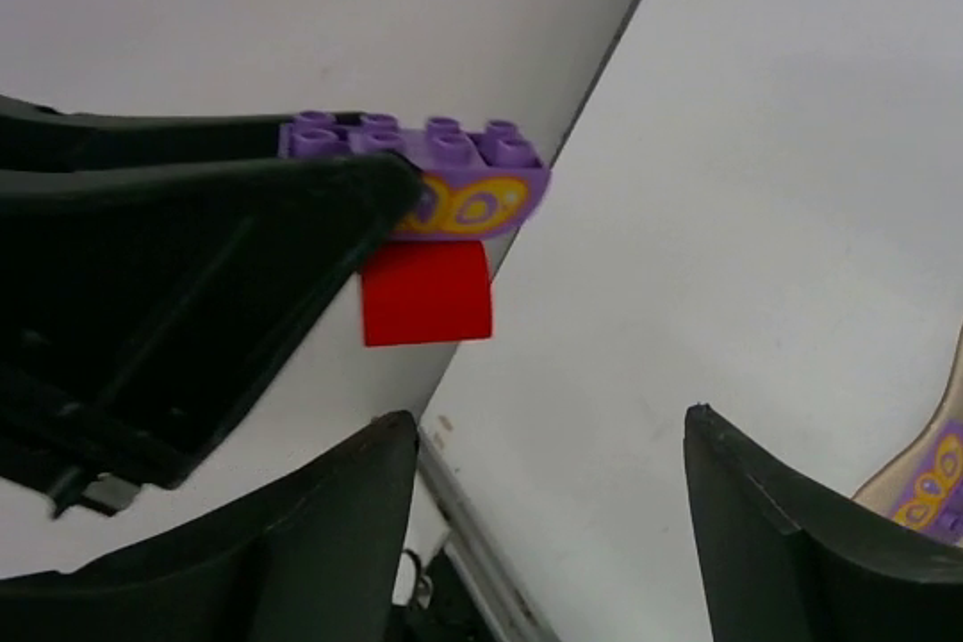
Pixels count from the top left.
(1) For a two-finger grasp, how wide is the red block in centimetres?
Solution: Approx. 3.1 cm
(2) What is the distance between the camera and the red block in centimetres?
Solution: Approx. 17.2 cm
